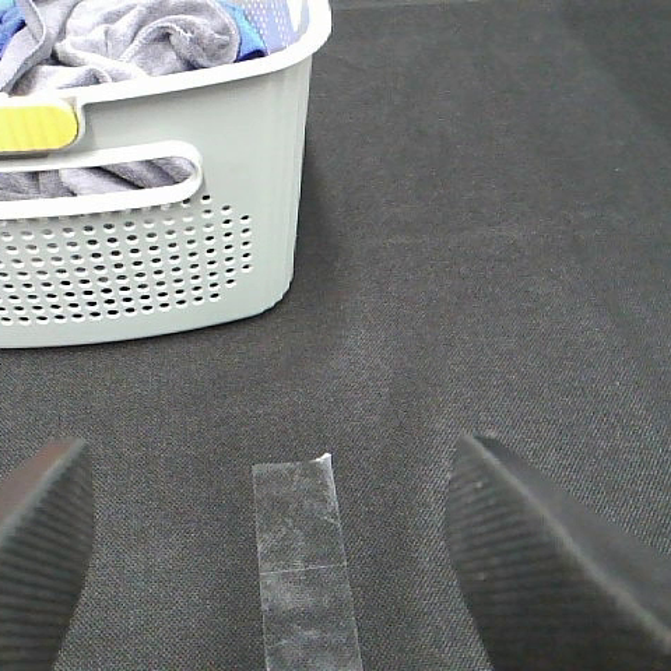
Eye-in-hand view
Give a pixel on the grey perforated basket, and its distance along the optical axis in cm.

(x=102, y=264), 37 cm

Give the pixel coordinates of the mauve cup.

I can't tell, because I don't see any mauve cup.

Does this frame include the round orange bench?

No

